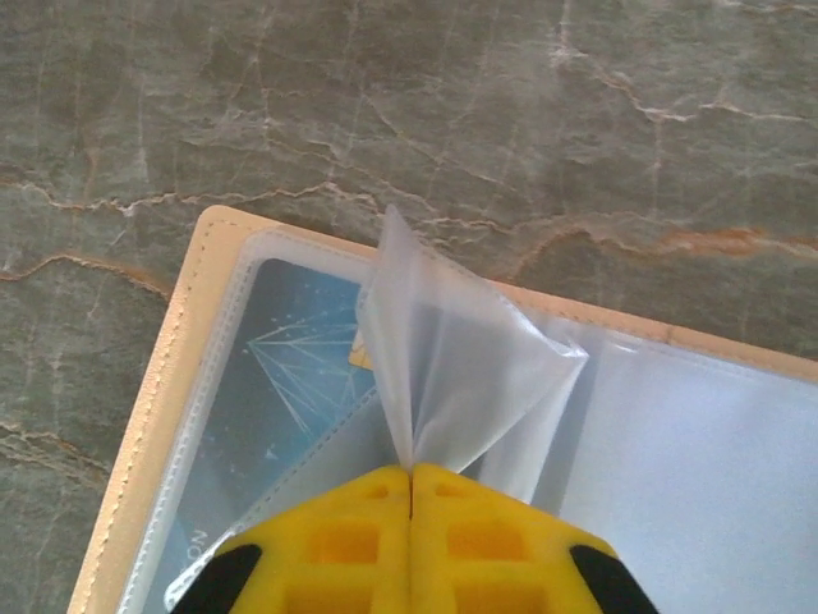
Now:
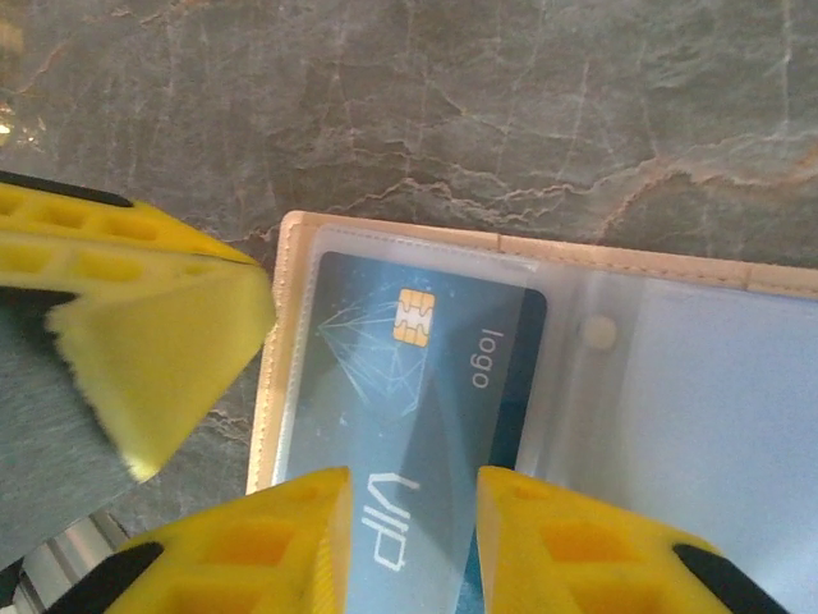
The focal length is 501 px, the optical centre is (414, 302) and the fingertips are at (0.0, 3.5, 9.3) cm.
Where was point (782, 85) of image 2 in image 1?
[654, 182]
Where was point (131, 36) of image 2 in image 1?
out of view
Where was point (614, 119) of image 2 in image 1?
[535, 176]
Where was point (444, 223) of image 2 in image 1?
[368, 235]
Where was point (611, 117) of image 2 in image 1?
[533, 173]
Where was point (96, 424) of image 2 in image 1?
out of view
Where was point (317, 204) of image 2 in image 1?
[210, 187]
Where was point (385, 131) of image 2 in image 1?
[309, 130]
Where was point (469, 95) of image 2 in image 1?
[406, 120]
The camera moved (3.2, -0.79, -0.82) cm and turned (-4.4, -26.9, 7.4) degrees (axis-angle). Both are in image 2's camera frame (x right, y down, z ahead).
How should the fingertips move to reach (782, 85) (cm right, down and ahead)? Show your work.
In image 1: (654, 182)
Lens distortion: small
Without the rotation = (654, 182) rotated by (4.4, 26.9, -7.4) degrees = (1048, 5)
Disparity in x = 1048 - 782 = 266 px
Pixels from centre = 1048 - 414 = 634 px
Depth = (focal length · move right - pixels from centre · move ahead) / disparity = (501 · 3.2 - 634 · (-0.82)) / 266 = (1603.2 - (-519.88)) / 266 = 2123.08 / 266 = 8.0 cm
Right of the camera = (x - centre x) · depth / focal length = (782 - 414) · 8.0 / 501 = 5.9 cm
Down from the camera = (y - centre y) · depth / focal length = (85 - 302) · 8.0 / 501 = -3.5 cm
Offset = (right, down, depth) - fingertips = (5.9, -3.5, 8.0) - (0.0, 3.5, 9.3) = (5.9, -7.0, -1.3) cm
Between the fingers? no
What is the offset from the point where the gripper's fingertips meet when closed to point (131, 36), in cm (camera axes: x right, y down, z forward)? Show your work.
In image 1: out of view, so can't triangulate
Depth ≈ 18.9 cm
Right of the camera ≈ -10.8 cm
Down from the camera ≈ -10.2 cm
Offset = (right, down, depth) - fingertips = (-10.8, -10.2, 18.9) - (0.0, 3.5, 9.3) = (-10.8, -13.7, 9.6) cm
Between the fingers? no
